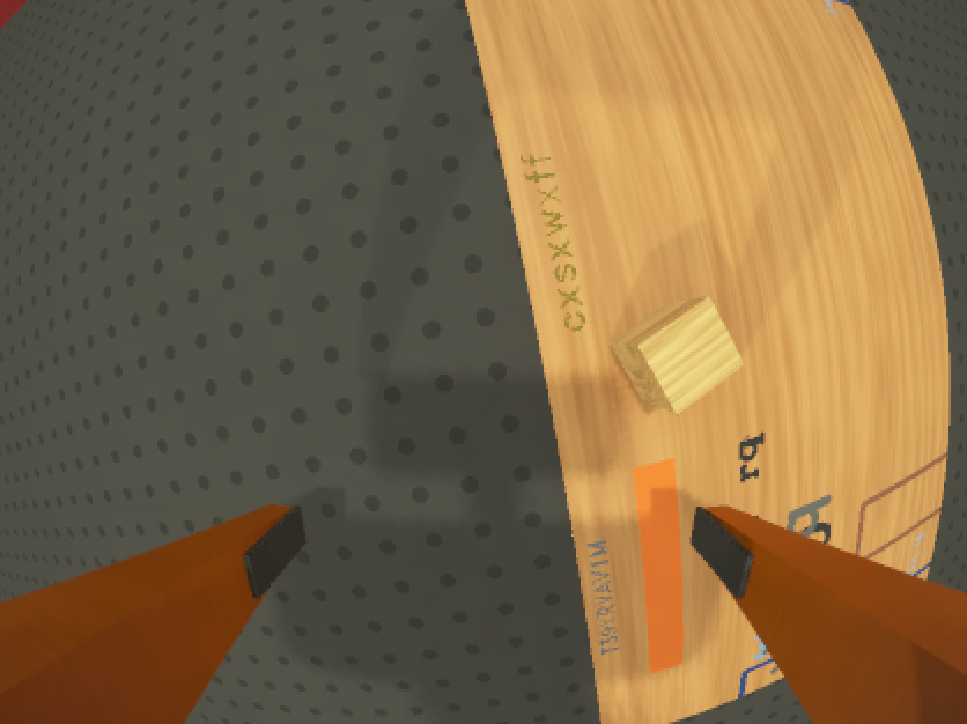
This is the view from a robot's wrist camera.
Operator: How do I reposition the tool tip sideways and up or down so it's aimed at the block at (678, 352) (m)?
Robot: Right: 0.045 m, up: 0.041 m.
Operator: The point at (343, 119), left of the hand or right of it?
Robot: Left.
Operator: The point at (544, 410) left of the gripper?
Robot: No.
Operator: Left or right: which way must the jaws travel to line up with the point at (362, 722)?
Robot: Left.
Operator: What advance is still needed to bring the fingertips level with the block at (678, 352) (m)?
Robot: 0.011 m.
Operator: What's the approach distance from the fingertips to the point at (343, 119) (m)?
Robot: 0.039 m.
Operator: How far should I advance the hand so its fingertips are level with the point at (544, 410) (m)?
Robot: 0.038 m.
